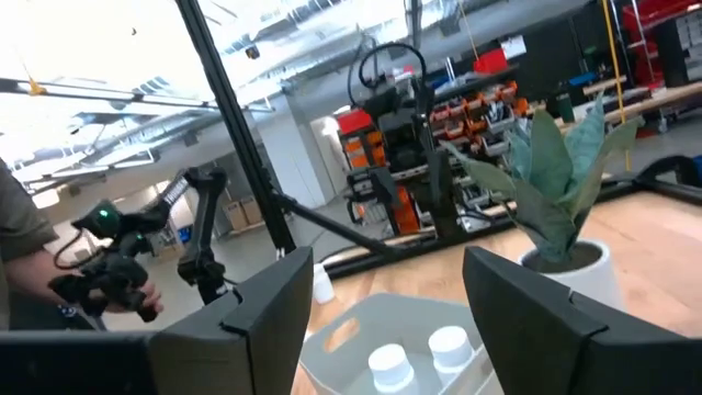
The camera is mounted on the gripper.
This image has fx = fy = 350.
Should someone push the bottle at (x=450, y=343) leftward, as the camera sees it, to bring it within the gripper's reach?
Yes.
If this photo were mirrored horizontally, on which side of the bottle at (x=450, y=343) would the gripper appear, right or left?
Right.
